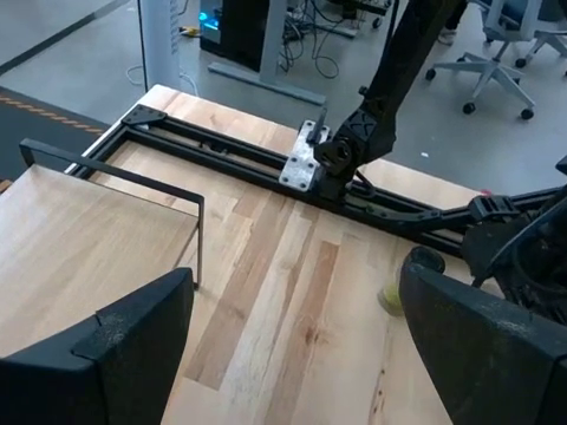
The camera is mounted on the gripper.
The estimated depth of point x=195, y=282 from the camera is 0.509 m.
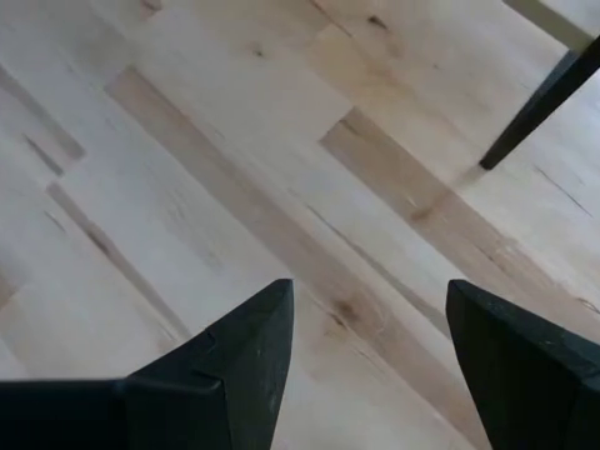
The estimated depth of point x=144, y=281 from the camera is 0.310 m.
